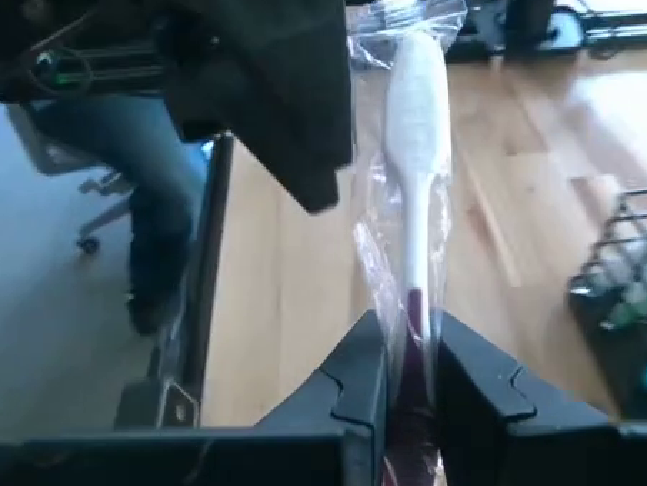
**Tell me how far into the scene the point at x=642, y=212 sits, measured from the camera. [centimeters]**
36.9

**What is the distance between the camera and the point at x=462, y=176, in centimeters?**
41.8

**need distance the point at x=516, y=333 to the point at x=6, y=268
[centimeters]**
160.1

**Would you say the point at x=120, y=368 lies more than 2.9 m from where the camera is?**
nope

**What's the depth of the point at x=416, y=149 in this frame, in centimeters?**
9.4

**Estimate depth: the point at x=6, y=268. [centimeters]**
148.3

